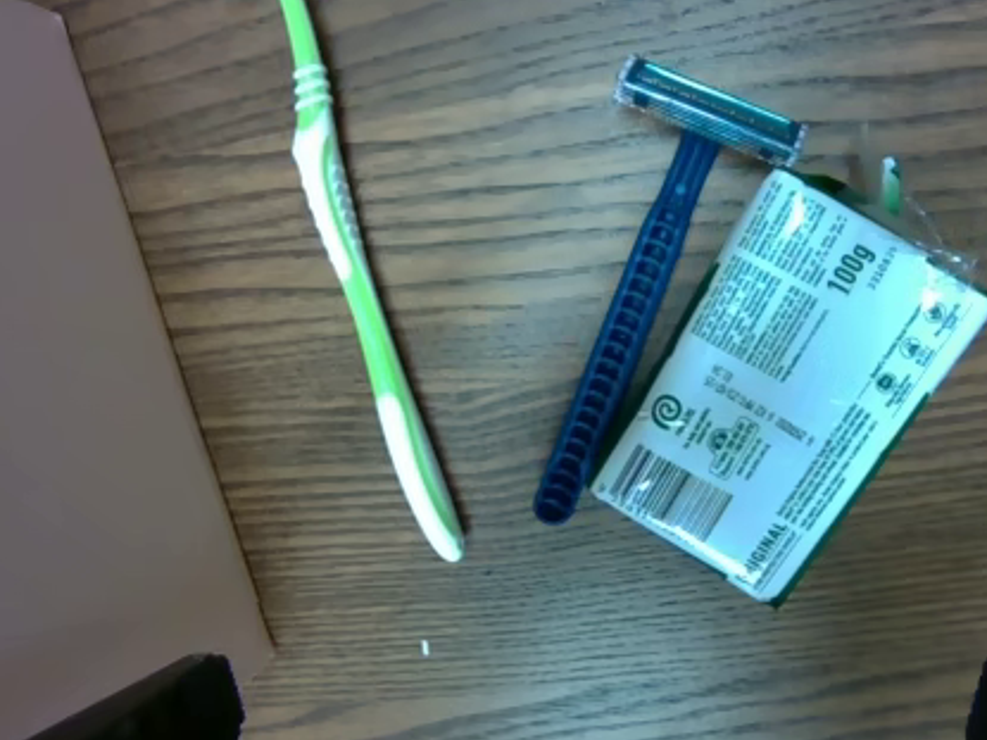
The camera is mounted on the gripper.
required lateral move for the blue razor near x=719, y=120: right
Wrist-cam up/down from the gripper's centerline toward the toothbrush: up
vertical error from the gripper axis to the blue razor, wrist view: up 6.0cm
